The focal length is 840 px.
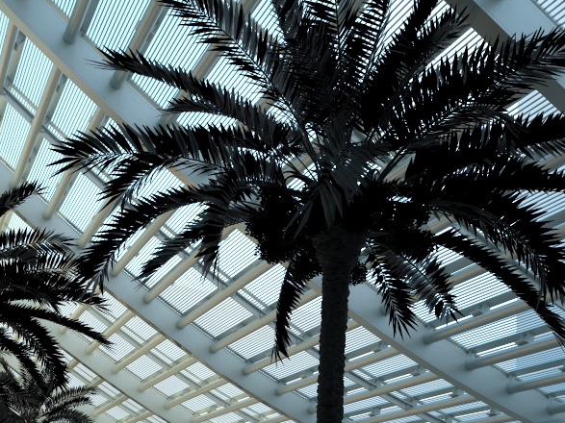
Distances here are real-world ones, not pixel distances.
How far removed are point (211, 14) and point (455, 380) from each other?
31.2 ft

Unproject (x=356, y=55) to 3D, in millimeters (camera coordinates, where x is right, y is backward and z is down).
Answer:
(620, -7553, -1292)

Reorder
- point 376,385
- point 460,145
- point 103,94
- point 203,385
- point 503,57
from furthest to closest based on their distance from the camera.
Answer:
point 203,385 > point 376,385 > point 103,94 > point 460,145 > point 503,57

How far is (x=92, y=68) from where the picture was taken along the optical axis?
1357 cm

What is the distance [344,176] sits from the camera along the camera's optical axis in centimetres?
598

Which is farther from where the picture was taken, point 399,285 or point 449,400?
point 449,400

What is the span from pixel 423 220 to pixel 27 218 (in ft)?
42.6

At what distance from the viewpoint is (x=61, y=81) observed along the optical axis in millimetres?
14966

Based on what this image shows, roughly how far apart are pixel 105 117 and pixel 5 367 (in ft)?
39.6

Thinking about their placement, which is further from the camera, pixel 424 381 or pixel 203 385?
pixel 203 385

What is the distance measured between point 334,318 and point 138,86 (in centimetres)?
760

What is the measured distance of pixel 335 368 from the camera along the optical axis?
7264mm

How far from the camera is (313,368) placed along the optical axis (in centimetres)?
1852

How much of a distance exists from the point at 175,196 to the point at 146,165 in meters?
0.52

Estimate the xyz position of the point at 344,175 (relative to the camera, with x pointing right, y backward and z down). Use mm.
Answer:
(422, -5984, -236)

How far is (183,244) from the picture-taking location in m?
9.03

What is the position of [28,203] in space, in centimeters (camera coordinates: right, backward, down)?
(-561, -1866, -18)

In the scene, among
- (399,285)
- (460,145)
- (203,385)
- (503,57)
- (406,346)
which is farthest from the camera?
(203,385)

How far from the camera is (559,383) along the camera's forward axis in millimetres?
14000

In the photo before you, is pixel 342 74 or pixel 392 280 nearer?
pixel 342 74

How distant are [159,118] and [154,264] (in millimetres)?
5109

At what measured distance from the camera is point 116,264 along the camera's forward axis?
18406 millimetres

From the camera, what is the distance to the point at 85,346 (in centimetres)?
2418
